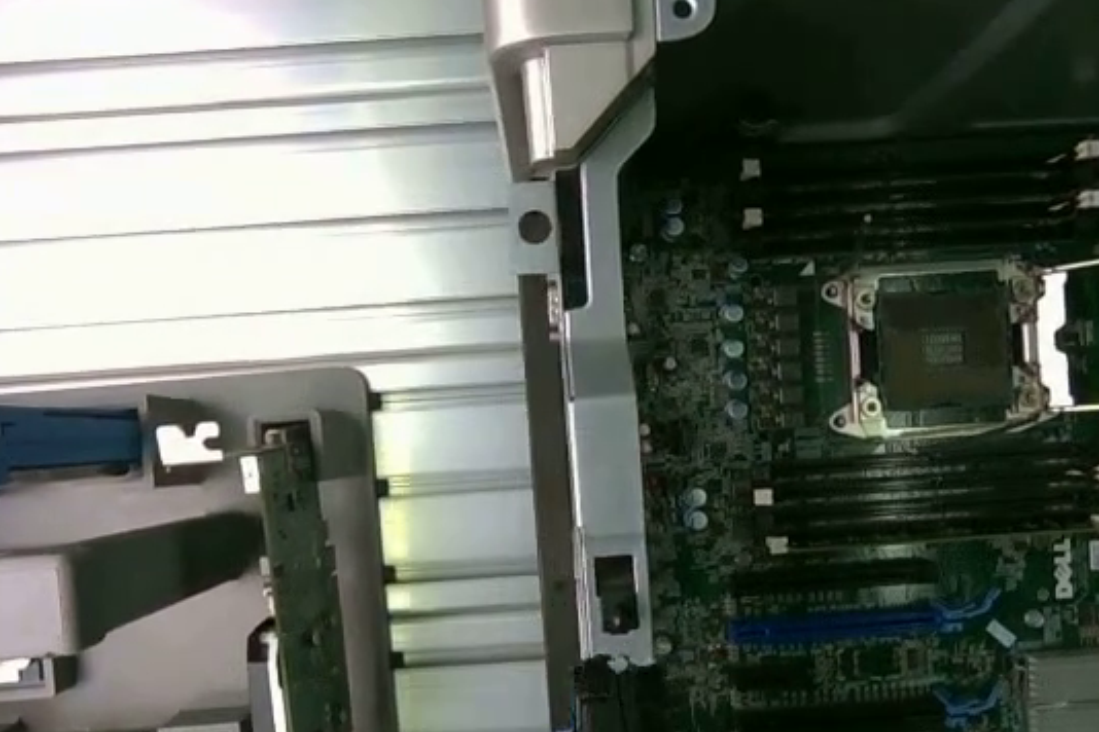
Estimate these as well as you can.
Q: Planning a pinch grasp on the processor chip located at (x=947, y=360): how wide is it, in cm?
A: 5.7 cm
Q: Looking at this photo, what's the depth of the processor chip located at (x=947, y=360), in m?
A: 0.348 m
